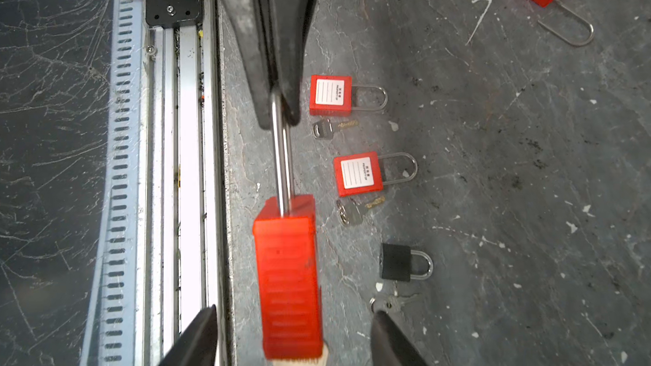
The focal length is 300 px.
is the small black padlock at [397, 262] on the right of the claw? Write 1 for yes and 0 for no. 1
Would you say the claw sits to the left of the metal rail at [182, 118]? Write 1 for yes and 0 for no. 0
In the image, does the small black padlock at [397, 262] appear up or down from the metal rail at [182, 118]? Down
